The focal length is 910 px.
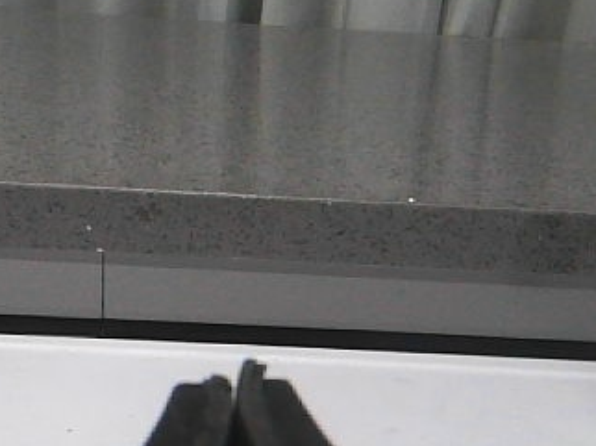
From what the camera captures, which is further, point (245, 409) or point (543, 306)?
point (543, 306)

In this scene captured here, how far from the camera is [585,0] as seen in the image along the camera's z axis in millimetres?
1178

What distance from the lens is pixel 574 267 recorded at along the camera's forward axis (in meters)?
0.536

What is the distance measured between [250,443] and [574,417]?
43.5cm

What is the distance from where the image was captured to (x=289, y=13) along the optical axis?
110.6 centimetres

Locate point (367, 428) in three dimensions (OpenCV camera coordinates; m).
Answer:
(0.036, 0.107, 0.475)

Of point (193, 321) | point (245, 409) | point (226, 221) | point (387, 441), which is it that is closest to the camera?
point (245, 409)

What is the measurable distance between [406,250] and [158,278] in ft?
0.478

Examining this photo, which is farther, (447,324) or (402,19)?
(402,19)

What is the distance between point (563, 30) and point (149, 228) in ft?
2.759

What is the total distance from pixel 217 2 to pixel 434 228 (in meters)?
0.654

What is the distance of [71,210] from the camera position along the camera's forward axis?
1.647 ft

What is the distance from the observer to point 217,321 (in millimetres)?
549

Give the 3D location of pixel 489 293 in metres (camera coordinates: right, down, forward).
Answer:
(0.114, 0.042, 0.552)

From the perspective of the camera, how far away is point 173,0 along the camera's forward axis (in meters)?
1.111

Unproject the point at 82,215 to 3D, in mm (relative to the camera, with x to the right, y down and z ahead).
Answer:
(-122, -4, 504)

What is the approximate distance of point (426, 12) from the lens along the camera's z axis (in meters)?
1.103

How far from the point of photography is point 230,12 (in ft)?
3.593

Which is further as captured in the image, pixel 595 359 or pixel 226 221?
pixel 595 359

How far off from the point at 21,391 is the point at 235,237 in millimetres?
144

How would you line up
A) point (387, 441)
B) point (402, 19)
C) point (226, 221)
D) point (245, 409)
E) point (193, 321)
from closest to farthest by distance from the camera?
point (245, 409) → point (387, 441) → point (226, 221) → point (193, 321) → point (402, 19)

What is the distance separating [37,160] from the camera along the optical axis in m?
0.538

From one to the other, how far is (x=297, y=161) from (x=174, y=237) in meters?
0.104
